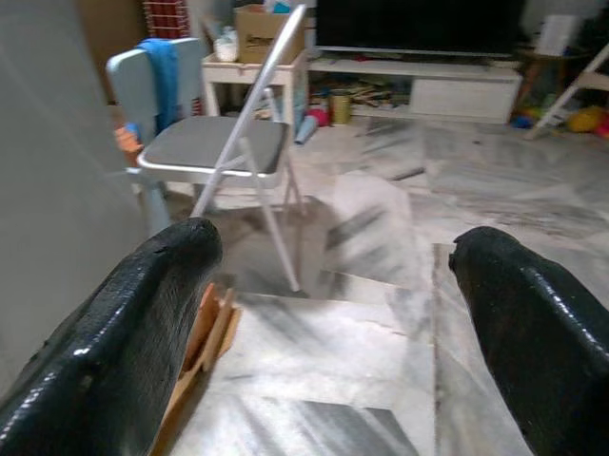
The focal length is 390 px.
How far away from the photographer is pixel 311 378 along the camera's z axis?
952 mm

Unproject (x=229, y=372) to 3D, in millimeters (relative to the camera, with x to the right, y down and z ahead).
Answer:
(-186, 376, 964)

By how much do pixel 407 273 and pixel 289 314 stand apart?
420mm

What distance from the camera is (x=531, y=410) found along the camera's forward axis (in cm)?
7.1

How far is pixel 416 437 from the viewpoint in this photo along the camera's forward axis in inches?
33.19

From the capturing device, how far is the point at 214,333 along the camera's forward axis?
3.258 ft

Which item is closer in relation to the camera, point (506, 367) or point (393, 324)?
point (506, 367)

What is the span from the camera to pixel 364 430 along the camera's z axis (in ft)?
2.804

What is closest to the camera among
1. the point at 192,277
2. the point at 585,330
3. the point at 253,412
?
the point at 585,330

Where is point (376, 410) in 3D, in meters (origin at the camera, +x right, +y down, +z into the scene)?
(0.170, 0.437, 0.889)

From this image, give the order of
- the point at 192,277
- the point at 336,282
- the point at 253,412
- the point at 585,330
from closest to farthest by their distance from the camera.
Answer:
1. the point at 585,330
2. the point at 192,277
3. the point at 253,412
4. the point at 336,282

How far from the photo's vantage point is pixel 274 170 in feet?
3.287

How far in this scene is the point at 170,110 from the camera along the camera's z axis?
1.179 metres

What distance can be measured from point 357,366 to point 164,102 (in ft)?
3.065

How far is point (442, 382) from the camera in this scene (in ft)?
3.091

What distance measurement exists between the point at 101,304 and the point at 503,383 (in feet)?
0.259

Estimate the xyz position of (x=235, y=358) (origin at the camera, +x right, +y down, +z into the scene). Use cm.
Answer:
(-17.8, 35.2, 99.8)

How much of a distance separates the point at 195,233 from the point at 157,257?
1.7 centimetres

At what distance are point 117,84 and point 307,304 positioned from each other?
801 millimetres

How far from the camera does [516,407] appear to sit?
7.5 centimetres

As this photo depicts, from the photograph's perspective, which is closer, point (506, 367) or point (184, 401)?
point (506, 367)

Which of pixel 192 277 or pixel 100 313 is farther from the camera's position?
pixel 192 277

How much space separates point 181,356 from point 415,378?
987mm
